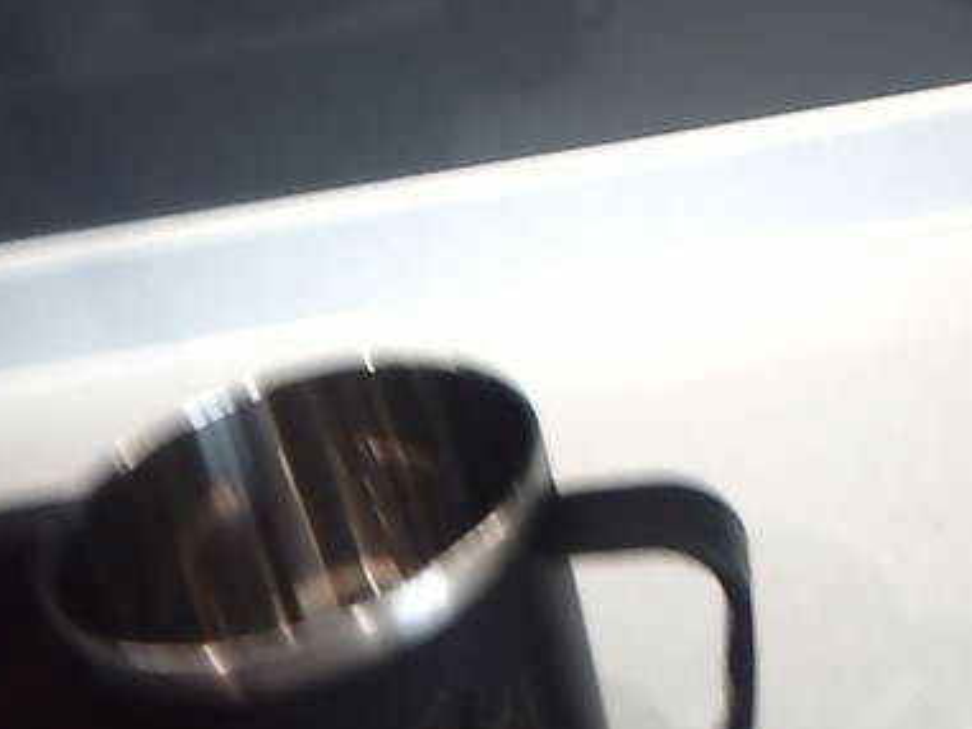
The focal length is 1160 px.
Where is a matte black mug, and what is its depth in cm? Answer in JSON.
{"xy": [312, 590], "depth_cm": 23.8}
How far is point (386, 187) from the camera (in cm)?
49.7
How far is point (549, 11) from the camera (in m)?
0.474
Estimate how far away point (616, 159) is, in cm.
48.9
